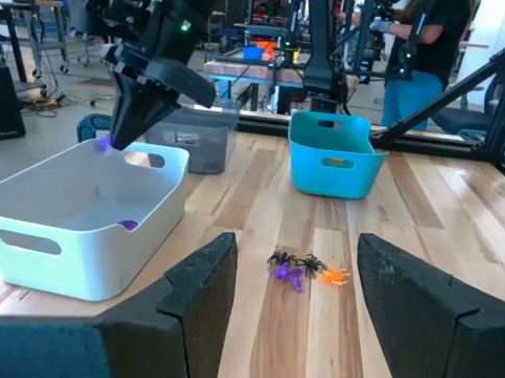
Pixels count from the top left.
Input: How close are the fingertips to the teal bin at (x=330, y=158), distance-wise? Report lengths in cm.
Output: Estimated at 37.2 cm.
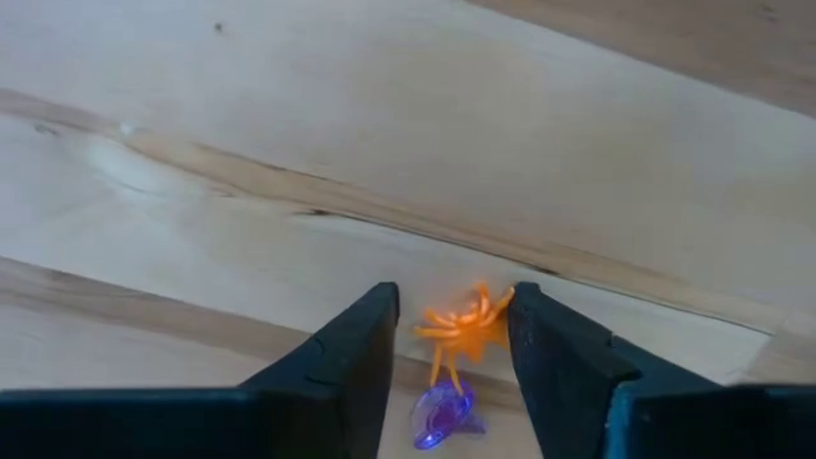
Input: How close are the fingertips to the purple trinket at (x=444, y=415), distance-wise? Report lengths in cm.
Output: Estimated at 3.8 cm.
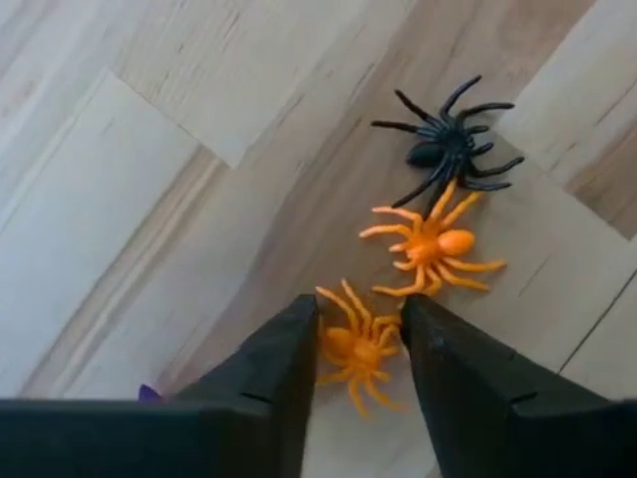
Input: How close are the fingertips to the orange spider at (x=357, y=348), distance-wise? Report lengths in cm.
Output: Estimated at 1.1 cm.
